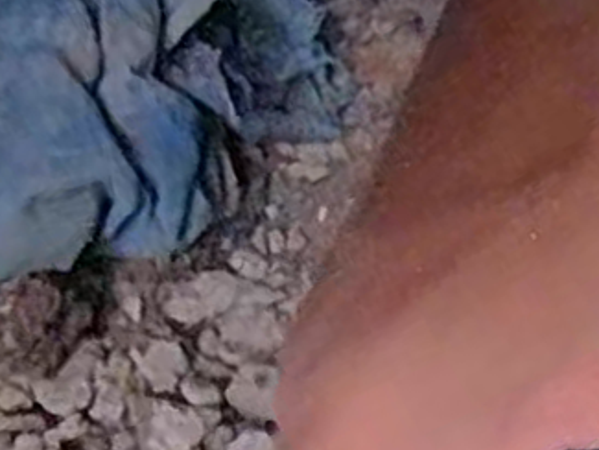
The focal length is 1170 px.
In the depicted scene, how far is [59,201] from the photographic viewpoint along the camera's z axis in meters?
0.37

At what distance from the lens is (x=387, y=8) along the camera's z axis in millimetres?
556

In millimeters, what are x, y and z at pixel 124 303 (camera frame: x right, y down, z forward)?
(-63, 28, 418)

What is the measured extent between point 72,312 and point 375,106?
185 mm

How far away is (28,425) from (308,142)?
172 mm

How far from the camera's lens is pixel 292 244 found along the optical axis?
1.457 feet

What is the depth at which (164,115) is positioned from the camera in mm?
391

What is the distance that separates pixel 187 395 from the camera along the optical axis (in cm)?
38.8

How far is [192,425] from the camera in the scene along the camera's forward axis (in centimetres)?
37.4

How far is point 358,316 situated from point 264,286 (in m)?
0.26

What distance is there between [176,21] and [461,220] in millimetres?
270

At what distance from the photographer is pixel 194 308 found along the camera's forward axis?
412 mm

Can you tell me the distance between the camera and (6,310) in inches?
14.38

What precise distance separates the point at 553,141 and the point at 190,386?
25.4 centimetres

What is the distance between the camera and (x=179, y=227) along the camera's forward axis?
1.316ft

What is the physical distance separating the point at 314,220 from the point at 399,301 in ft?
0.99

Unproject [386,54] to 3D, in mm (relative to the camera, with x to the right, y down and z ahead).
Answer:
(39, -76, 530)

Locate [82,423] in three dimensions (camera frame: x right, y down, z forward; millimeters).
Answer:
(-72, 65, 383)
